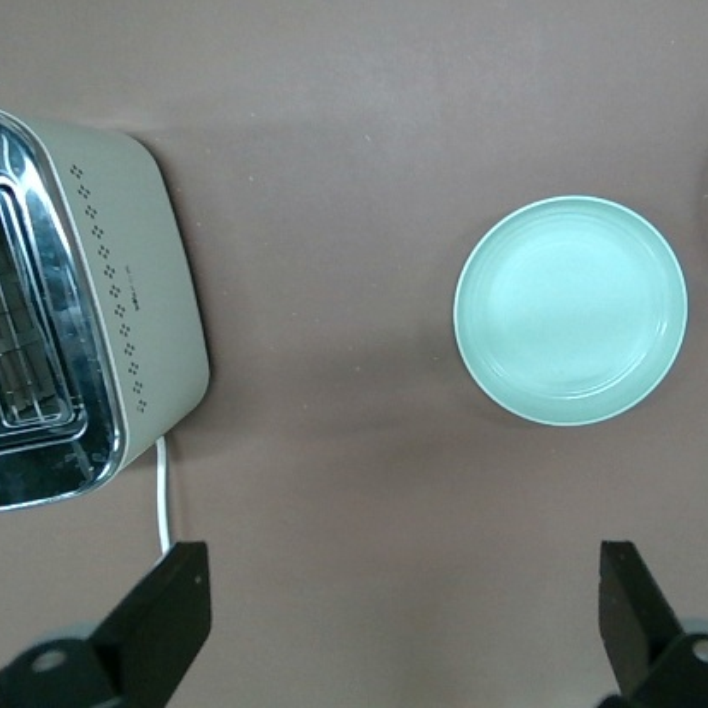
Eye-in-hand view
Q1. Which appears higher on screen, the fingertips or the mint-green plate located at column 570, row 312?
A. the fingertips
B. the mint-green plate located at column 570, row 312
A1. B.

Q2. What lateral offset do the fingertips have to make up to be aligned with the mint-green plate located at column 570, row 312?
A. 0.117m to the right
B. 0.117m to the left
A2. A.

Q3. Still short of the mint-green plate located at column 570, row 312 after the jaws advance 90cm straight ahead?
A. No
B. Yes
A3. A.

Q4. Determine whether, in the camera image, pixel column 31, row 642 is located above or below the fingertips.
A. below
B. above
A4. A.

